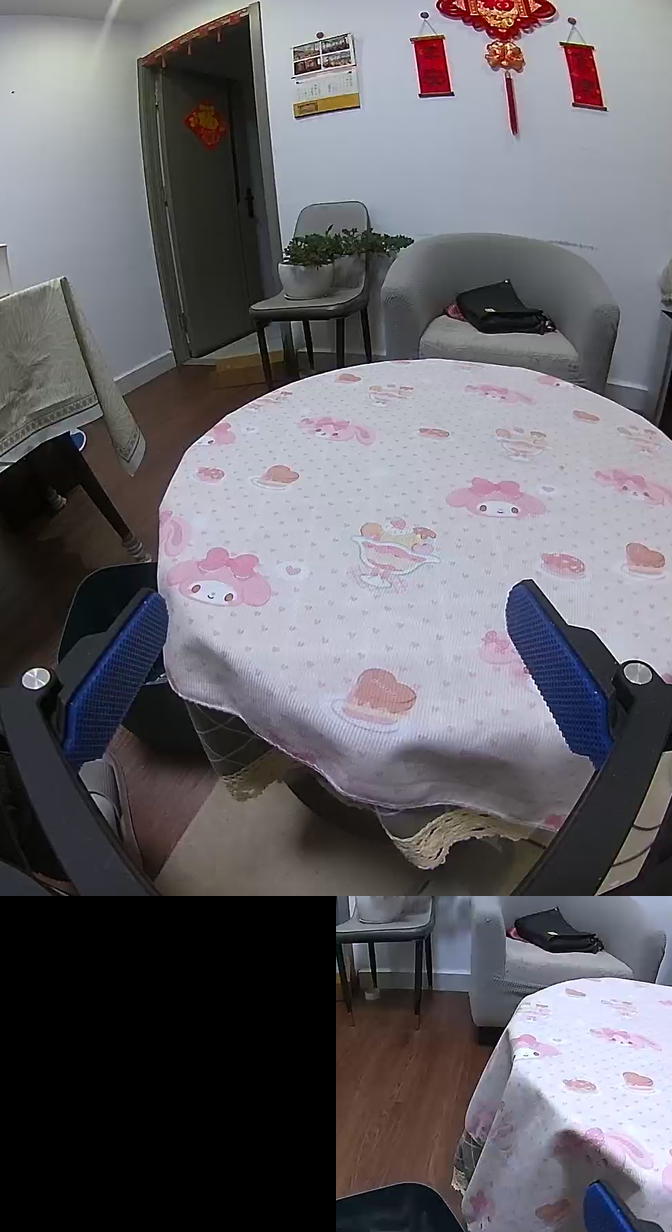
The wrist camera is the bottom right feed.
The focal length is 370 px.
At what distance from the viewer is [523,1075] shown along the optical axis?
32.6cm

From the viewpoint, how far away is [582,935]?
1380mm

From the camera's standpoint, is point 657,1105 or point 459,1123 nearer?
point 657,1105

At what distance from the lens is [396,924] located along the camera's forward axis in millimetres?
1379

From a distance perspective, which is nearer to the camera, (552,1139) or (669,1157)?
(669,1157)

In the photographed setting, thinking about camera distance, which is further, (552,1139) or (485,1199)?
(485,1199)

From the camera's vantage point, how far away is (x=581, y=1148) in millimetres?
266

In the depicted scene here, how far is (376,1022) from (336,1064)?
0.361 m

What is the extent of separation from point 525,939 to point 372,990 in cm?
83.2

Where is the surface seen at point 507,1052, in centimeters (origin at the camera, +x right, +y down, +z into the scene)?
(0.4, -1.3, 41.2)

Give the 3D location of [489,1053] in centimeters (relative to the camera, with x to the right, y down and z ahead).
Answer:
(-5.2, -3.9, 137.3)

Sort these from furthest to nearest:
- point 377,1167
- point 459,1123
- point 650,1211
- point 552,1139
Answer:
1. point 459,1123
2. point 377,1167
3. point 552,1139
4. point 650,1211

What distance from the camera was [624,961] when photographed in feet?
4.331

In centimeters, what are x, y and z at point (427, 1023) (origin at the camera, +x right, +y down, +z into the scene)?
(-32.5, -17.8, 155.3)

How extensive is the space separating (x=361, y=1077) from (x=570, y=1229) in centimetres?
102.4

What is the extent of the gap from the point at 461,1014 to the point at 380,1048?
44.5 centimetres

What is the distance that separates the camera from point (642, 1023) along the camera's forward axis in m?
0.451

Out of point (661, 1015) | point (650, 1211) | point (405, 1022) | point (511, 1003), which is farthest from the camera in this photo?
point (405, 1022)

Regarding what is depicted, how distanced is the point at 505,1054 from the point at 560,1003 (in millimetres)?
115

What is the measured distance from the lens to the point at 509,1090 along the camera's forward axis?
1.108 feet

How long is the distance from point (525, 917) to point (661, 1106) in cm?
141.4

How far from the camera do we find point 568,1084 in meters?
0.313

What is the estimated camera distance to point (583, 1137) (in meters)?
0.263
